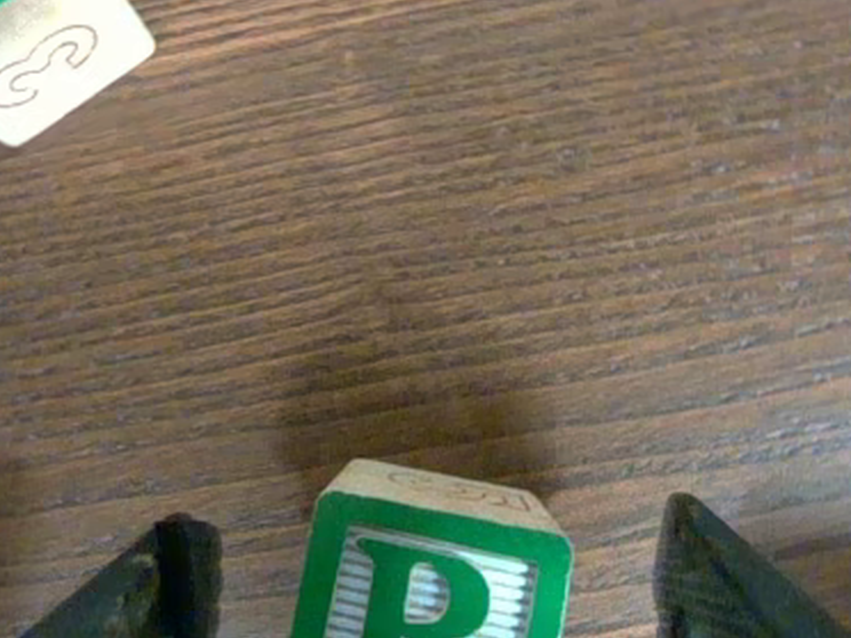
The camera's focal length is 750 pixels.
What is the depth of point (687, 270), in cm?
12.7
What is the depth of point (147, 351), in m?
0.13
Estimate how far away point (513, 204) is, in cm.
13.0
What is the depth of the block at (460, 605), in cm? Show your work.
Actual size ~ 2.9 cm
Endpoints: (302, 576), (561, 625)
Size in pixels = sqrt((561 - 302)**2 + (625 - 576)**2) = 264 px
Depth = focal length * actual size / size in pixels = 750 * 2.9 / 264 = 8.2 cm
